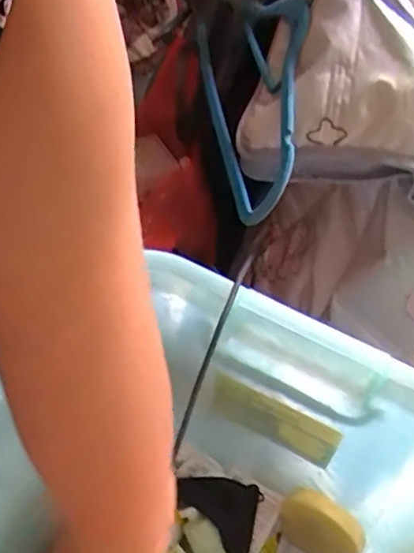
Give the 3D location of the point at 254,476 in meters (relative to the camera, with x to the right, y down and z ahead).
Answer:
(0.051, 0.215, 0.647)

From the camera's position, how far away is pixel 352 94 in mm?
519

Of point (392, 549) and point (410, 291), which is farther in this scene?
point (410, 291)

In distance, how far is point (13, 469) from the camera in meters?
0.533

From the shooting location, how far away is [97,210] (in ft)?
0.698

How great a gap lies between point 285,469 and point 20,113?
510 mm

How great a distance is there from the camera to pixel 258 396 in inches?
21.22

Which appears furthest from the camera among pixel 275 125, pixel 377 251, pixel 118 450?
pixel 377 251

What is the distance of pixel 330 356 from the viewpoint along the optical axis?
0.455 m

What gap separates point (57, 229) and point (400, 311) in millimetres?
518

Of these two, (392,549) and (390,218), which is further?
(390,218)

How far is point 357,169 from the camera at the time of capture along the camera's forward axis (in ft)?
1.729

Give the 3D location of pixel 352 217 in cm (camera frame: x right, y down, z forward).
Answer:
(17.9, -7.2, 74.4)

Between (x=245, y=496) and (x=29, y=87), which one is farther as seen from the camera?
(x=245, y=496)

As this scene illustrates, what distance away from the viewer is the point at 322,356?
0.459 metres

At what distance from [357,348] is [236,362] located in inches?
4.27

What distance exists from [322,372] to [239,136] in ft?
0.775

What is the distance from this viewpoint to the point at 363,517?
0.597 m

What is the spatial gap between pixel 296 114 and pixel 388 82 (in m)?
0.080

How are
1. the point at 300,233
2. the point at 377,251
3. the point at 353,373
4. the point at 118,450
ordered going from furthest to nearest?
the point at 300,233, the point at 377,251, the point at 353,373, the point at 118,450

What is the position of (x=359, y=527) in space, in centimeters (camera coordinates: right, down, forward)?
(15.1, 24.8, 59.2)

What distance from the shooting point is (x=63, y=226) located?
21.4 centimetres

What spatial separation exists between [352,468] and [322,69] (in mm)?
356
